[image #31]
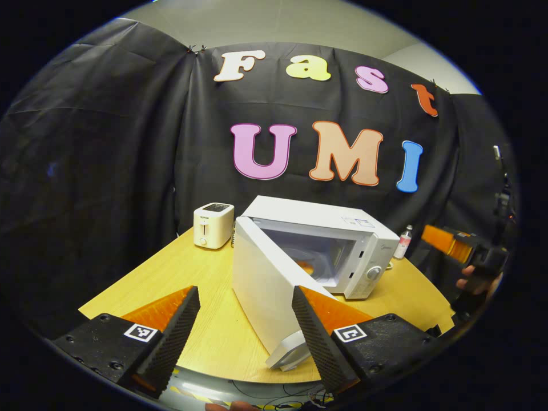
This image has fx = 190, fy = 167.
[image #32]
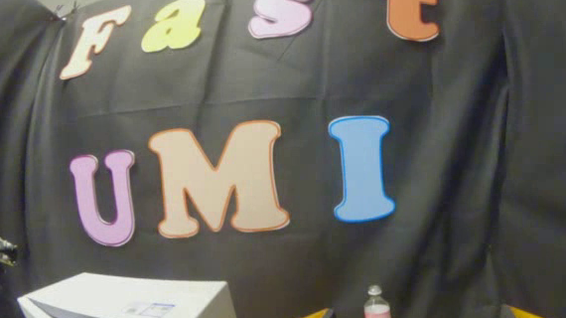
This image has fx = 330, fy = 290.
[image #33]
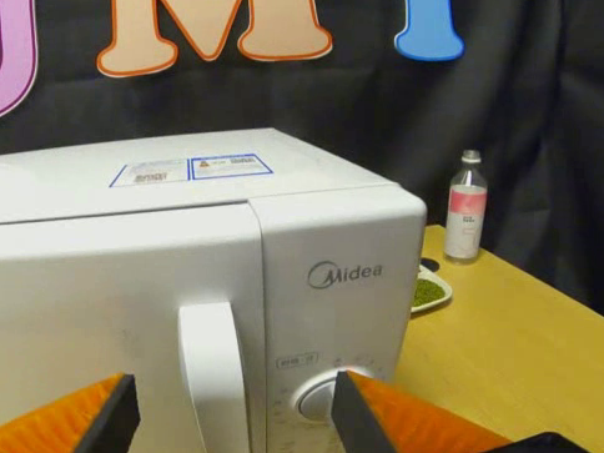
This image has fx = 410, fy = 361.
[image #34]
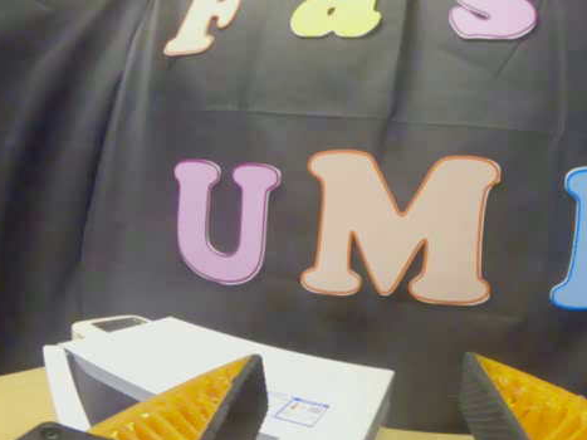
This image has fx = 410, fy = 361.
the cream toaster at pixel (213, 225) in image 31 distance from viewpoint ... 62.2 cm
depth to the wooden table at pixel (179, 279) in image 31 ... 42.5 cm
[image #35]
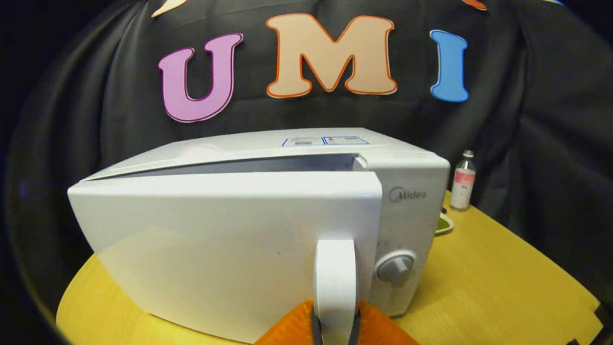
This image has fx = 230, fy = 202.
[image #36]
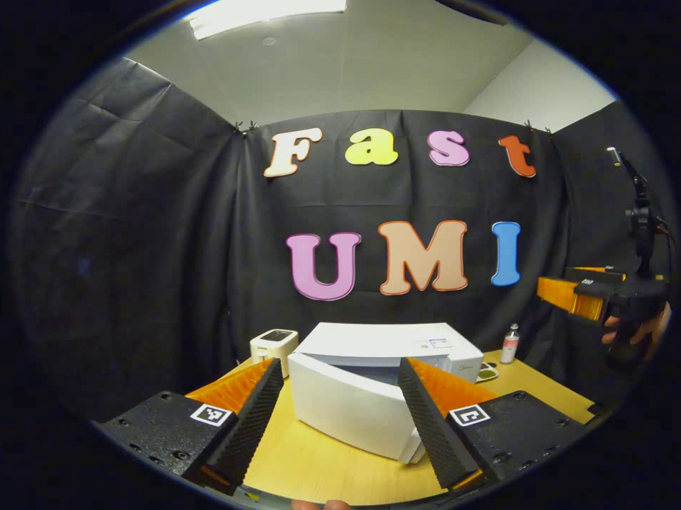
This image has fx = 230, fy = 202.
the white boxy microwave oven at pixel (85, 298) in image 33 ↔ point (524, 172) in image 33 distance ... 86.8 cm
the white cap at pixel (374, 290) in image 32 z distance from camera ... 65.8 cm
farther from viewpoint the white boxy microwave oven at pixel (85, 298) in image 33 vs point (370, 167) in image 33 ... point (370, 167) in image 33
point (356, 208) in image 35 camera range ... 11.1 cm
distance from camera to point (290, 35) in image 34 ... 86.2 cm
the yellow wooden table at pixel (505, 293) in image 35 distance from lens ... 18.8 cm
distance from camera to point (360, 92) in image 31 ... 68.2 cm
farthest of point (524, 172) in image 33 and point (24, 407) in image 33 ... point (524, 172) in image 33
